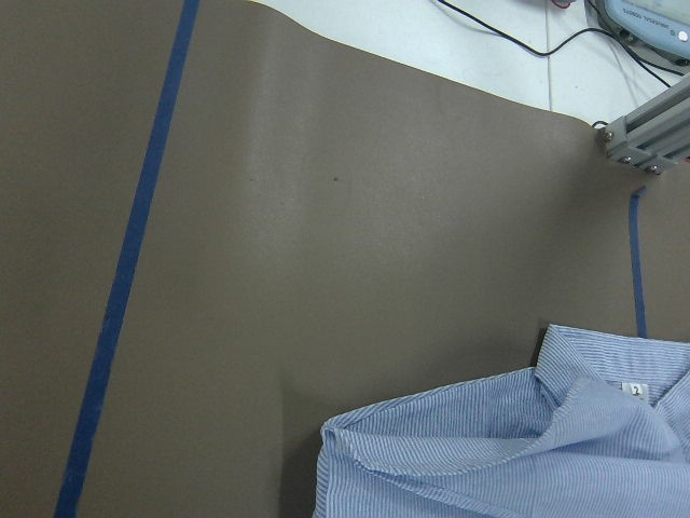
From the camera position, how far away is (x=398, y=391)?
0.328m

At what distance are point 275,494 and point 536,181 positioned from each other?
0.312 metres

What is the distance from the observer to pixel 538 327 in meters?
0.380

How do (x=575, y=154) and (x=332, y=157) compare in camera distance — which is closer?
(x=332, y=157)

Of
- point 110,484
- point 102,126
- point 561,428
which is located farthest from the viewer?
point 561,428

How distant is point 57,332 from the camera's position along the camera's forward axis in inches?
10.66

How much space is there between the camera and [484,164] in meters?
0.406

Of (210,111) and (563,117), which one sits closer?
(210,111)

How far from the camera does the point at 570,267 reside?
1.335 feet

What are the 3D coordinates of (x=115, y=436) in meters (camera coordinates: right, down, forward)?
(-0.122, 0.093, 0.267)

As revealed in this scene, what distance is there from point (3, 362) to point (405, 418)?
0.231m

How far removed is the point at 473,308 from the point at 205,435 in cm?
20.1

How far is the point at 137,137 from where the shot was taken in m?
0.315

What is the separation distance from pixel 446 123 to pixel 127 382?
11.71 inches

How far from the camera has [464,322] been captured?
359 millimetres

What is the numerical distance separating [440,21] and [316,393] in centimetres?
47.1

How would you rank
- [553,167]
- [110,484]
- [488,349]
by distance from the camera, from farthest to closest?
[553,167] > [488,349] > [110,484]

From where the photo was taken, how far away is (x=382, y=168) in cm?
37.1

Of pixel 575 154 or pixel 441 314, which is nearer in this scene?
pixel 441 314

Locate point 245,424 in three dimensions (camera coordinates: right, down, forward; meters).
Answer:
(-0.058, 0.094, 0.290)

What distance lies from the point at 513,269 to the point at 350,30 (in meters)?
0.317

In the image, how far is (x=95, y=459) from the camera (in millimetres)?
261

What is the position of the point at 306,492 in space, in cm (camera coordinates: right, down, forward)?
(-2.3, 13.4, 29.2)
